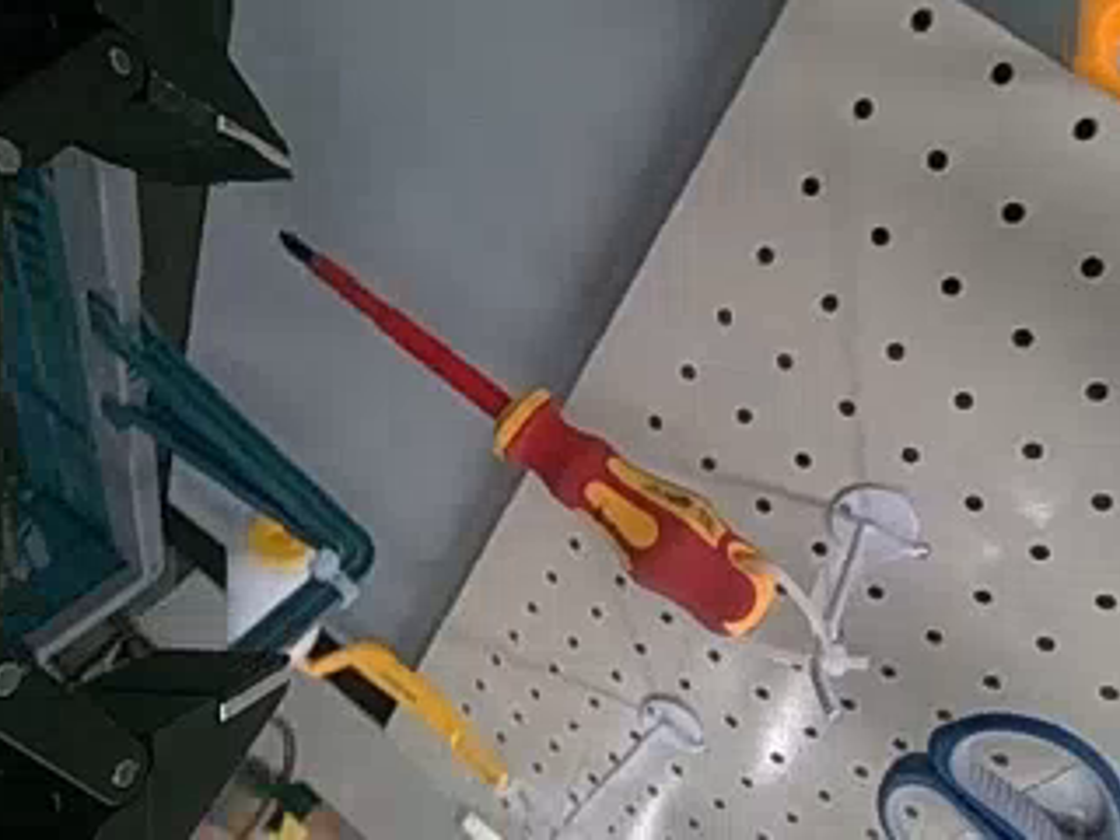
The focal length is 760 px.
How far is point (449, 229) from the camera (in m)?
0.366
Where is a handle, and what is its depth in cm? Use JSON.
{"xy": [687, 558], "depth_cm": 22.3}
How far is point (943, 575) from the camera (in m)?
0.295
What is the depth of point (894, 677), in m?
0.327
